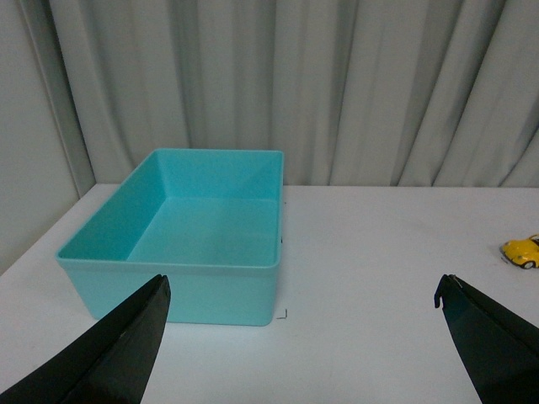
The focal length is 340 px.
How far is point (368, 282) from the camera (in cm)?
46.5
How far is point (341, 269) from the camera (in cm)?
48.6
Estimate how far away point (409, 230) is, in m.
0.582
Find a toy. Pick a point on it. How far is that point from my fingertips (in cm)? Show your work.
Where the fingertips would meet: at (298, 277), depth ≈ 10.2 cm
Toy: at (522, 250), depth ≈ 49.5 cm
Forward = object depth − fingertip depth = 49.5 − 10.2 = 39.3 cm
Right of the fingertips ≈ 36.8 cm
Down from the fingertips ≈ 4.3 cm
Total distance = √(forward² + right² + down²) = √(39.3² + 36.8² + 4.3²) = 54.0 cm
